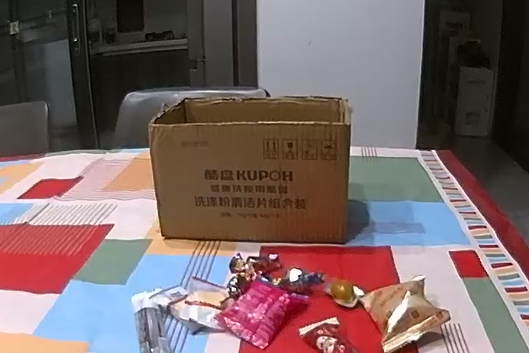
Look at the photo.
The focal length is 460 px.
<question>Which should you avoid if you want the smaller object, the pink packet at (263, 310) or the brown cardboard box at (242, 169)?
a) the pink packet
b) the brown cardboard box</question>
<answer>b) the brown cardboard box</answer>
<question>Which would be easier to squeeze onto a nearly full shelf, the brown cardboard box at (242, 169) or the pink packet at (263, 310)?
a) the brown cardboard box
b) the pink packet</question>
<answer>b) the pink packet</answer>
